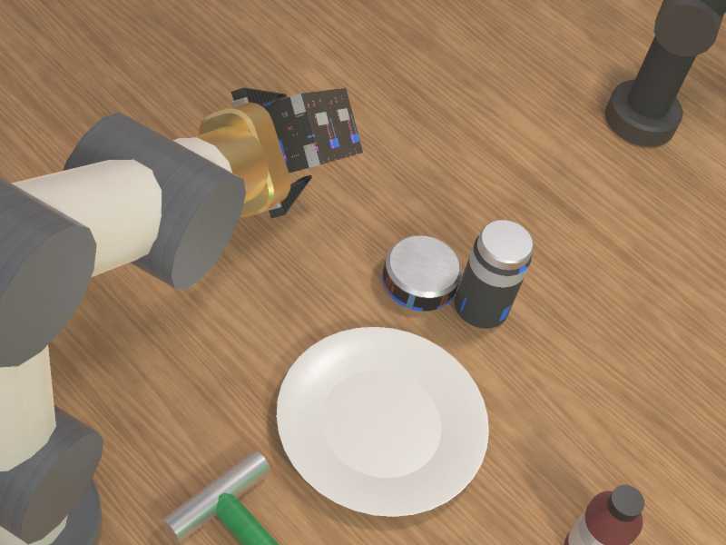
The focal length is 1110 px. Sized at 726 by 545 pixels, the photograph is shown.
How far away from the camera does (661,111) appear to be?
1.390 metres

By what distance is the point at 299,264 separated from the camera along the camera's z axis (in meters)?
1.227

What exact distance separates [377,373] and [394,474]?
115 millimetres

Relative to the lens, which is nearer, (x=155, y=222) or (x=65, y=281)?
(x=65, y=281)

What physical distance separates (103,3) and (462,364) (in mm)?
681

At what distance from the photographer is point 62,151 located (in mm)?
1277

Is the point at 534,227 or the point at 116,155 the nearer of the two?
the point at 116,155

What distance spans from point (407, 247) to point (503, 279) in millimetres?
133

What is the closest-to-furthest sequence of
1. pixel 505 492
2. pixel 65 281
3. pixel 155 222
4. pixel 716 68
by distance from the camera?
pixel 65 281, pixel 155 222, pixel 505 492, pixel 716 68

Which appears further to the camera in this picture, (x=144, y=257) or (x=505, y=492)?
(x=505, y=492)

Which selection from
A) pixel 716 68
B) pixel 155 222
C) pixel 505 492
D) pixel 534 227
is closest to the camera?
pixel 155 222

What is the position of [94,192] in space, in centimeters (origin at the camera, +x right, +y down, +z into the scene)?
(-18.4, -5.5, 75.9)

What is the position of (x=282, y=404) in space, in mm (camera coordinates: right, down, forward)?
(-80, 131, 1100)

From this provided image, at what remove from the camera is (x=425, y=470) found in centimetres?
108.9

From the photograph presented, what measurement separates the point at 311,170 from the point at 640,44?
536 millimetres

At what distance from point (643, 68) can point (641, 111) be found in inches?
2.26

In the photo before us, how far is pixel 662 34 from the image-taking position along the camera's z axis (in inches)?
50.76

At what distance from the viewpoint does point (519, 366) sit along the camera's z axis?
46.72 inches

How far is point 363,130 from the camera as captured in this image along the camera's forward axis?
1364mm

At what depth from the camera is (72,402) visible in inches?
42.80

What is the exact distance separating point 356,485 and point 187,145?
0.376 m

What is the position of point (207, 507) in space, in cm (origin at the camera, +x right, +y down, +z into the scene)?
(-14.3, 21.5, 101.6)

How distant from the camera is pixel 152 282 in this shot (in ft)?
3.888
